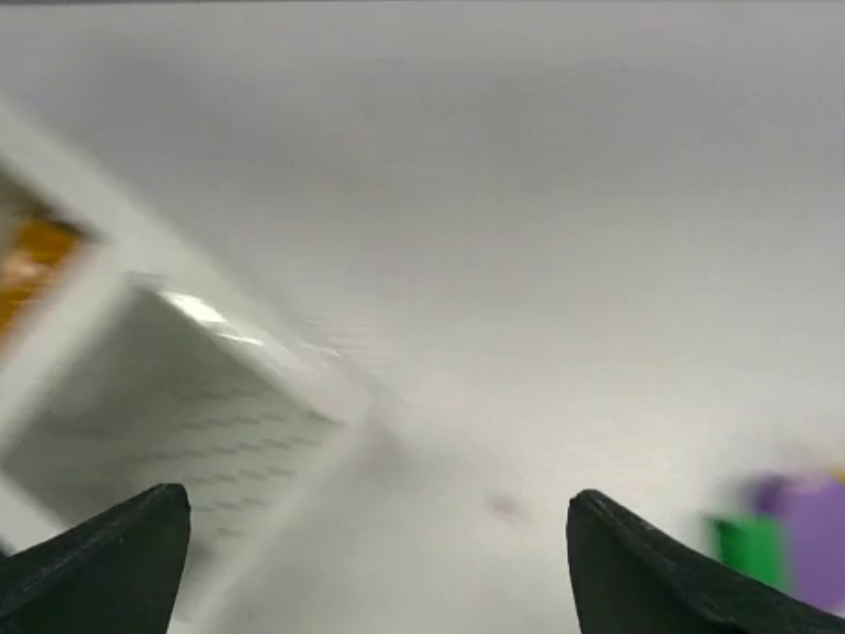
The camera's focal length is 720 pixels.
Q: If horizontal pixel positions are counted from the image's right edge, is the purple lego at pixel (x=812, y=506)'s value larger or smaller than the gripper's? Answer in JSON.
A: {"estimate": "smaller"}
Q: Sorting the image centre and the green toy brick at pixel (x=750, y=548) by x ascending, which comes first, the object or the centre? Answer in JSON.
A: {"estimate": "the centre"}
